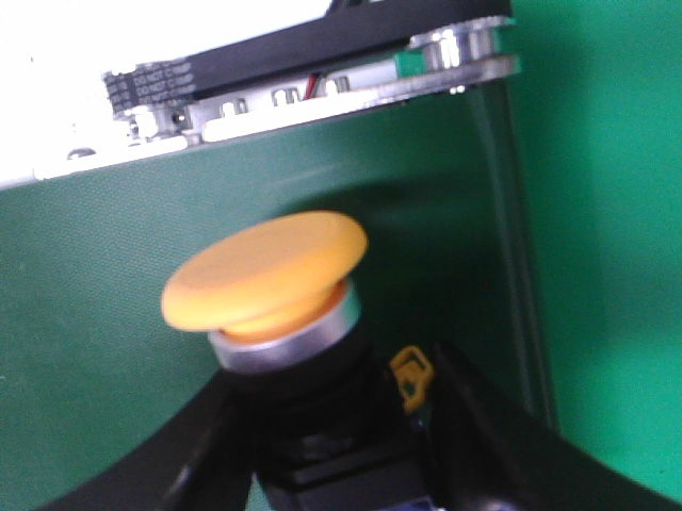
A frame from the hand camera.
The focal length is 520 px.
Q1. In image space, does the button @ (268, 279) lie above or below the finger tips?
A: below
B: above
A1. B

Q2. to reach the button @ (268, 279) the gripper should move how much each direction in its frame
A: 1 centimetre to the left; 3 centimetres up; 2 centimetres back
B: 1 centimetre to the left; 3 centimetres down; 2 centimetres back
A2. A

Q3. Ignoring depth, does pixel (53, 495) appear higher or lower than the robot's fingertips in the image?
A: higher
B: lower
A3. B

